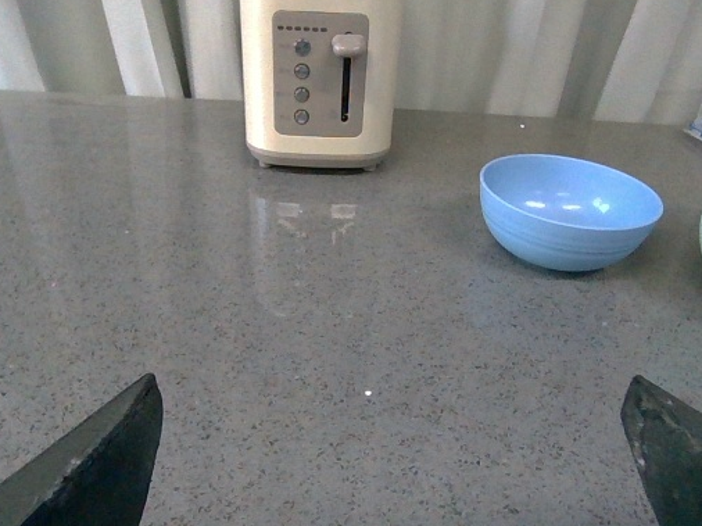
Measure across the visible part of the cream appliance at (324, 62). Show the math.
Physical span ≈ 14.2 cm
Opposite edges: (243, 59), (395, 65)
Apparent span = sqrt((395 - 243)^2 + (65 - 59)^2) = 152 px
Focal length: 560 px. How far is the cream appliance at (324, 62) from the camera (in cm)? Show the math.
Depth = focal length * physical span / apparent span = 560 * 14.2 / 152 = 52.3 cm
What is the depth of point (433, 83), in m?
0.77
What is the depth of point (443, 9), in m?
0.71
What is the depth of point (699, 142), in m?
0.72
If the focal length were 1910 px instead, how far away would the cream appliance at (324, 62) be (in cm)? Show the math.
Depth = focal length * physical span / apparent span = 1910 * 14.2 / 152 = 178.4 cm
